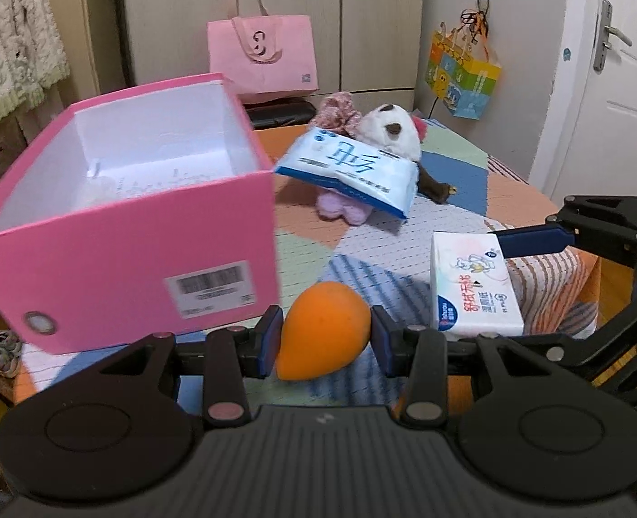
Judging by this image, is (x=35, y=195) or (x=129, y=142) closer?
(x=35, y=195)

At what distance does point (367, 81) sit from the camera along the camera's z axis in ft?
3.71

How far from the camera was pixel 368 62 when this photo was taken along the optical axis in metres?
1.08

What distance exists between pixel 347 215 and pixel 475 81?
79.0 centimetres

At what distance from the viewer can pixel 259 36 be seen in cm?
82.2

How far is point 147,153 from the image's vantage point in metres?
0.38

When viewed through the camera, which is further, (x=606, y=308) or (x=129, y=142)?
(x=606, y=308)

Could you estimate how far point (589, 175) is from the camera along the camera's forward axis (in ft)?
2.76

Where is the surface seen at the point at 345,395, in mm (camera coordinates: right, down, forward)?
(16, 82, 192)

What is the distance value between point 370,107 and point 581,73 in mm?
805

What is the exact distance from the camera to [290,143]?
44.9cm

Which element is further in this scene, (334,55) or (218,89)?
(334,55)

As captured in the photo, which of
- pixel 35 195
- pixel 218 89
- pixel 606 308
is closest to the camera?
pixel 35 195

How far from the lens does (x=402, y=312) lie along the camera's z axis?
0.772 ft

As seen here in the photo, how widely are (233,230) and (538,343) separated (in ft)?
0.51

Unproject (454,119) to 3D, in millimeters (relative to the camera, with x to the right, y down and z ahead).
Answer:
(485, -488, 1063)

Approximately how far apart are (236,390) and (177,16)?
1.09 m

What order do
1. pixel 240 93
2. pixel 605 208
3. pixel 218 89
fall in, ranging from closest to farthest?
1. pixel 605 208
2. pixel 218 89
3. pixel 240 93

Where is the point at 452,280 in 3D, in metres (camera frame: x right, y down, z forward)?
(0.069, 0.012, 0.164)

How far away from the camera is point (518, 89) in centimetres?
73.4

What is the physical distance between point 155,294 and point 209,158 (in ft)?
0.89

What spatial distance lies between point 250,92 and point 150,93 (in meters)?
0.60

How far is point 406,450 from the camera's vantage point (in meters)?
0.05
